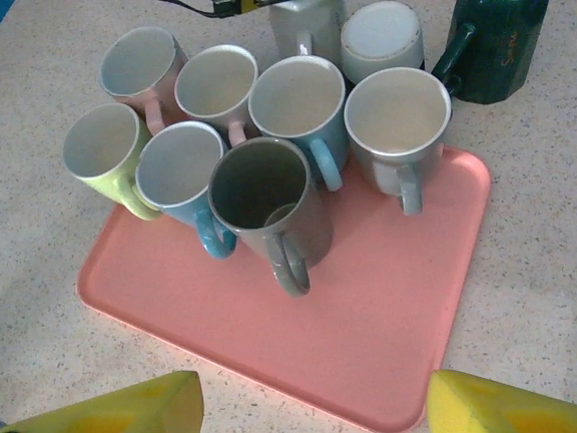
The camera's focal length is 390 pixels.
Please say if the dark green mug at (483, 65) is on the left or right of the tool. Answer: right
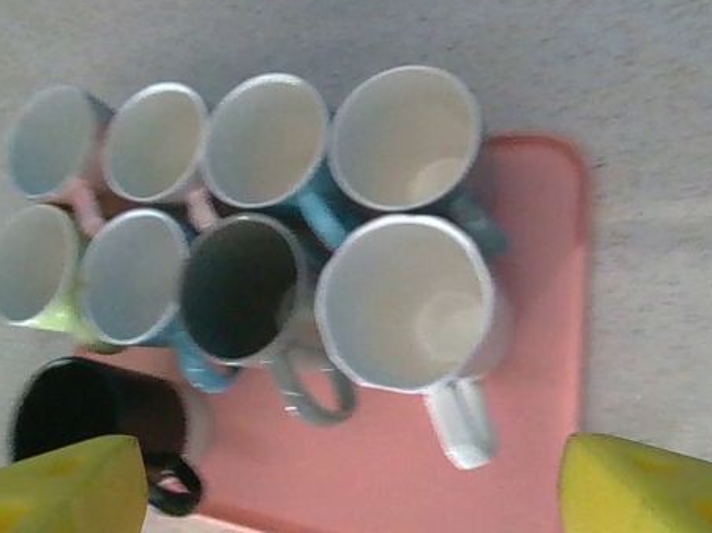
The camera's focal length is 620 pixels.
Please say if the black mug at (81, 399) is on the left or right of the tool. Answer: left
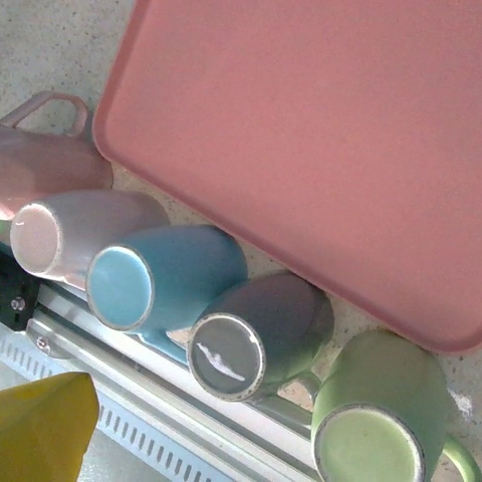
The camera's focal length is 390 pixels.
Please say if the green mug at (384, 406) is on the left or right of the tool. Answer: right
